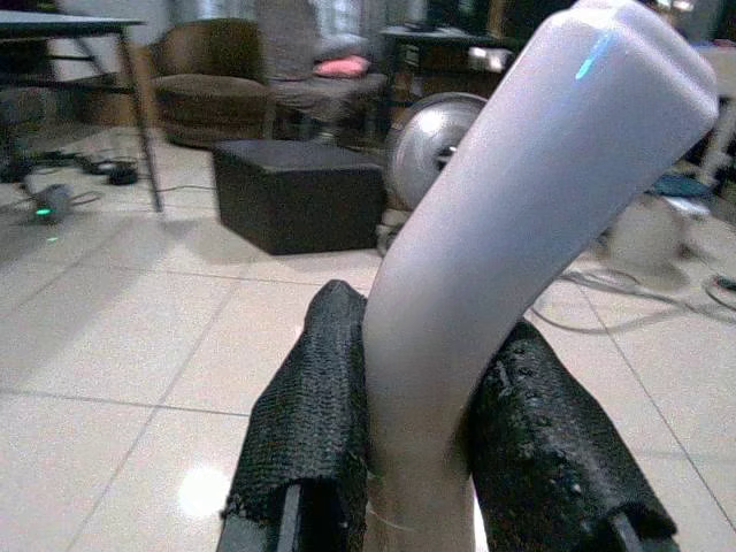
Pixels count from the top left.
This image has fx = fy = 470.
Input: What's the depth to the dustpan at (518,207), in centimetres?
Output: 6.1 centimetres
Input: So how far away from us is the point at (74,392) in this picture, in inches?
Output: 35.4 inches
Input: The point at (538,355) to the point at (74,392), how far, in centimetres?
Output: 104.2 centimetres
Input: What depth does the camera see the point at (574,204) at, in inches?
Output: 2.4 inches
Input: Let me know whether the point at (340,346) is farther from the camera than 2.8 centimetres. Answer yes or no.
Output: Yes
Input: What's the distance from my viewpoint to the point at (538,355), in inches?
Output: 2.6 inches
